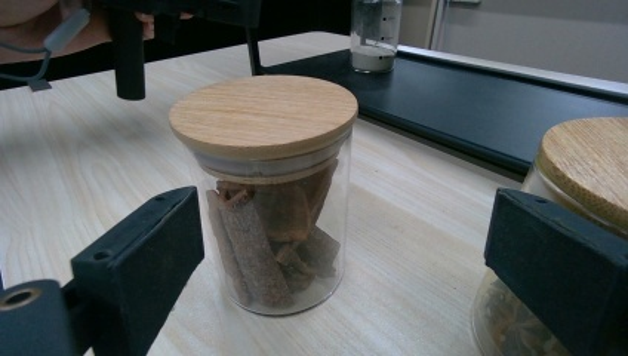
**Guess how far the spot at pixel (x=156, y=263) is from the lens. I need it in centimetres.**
Depth: 6.9 centimetres.

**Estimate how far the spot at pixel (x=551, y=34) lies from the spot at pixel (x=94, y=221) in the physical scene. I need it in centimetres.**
Just about 170.7 centimetres.

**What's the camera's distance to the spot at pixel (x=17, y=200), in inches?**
I'd say 8.6 inches.

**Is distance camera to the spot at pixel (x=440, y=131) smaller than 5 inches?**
no

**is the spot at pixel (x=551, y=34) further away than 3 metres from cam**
no

